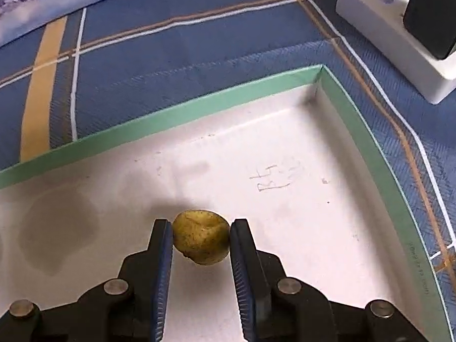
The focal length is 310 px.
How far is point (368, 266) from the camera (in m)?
0.127
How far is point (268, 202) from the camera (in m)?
0.152
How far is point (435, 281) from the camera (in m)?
0.093
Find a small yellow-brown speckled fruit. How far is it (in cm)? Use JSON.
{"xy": [202, 236], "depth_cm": 12.3}
